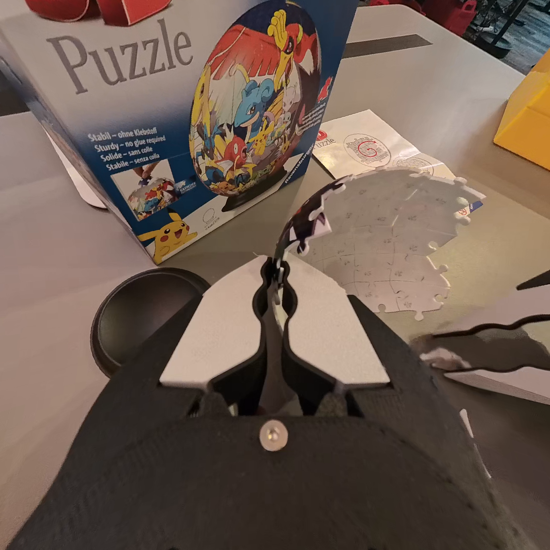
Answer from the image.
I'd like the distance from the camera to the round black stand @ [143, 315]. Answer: roughly 162 mm
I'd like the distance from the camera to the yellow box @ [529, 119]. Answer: roughly 305 mm
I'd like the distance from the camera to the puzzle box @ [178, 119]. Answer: roughly 120 mm
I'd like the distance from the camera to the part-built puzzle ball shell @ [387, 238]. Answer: roughly 162 mm
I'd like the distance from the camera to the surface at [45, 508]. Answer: roughly 43 mm
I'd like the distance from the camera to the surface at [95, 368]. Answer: roughly 155 mm
